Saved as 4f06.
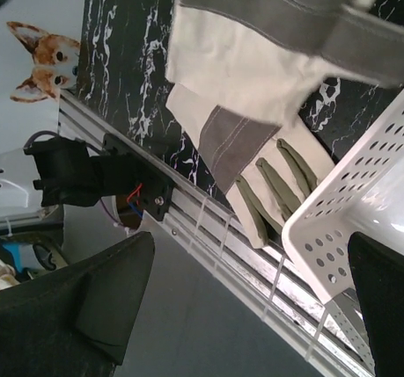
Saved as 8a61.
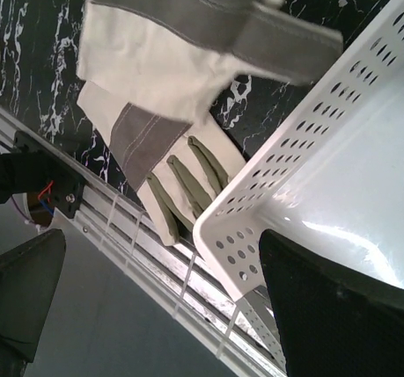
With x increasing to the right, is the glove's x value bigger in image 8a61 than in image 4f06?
no
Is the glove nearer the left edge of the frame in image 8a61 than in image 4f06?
yes
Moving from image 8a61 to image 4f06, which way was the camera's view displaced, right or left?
left
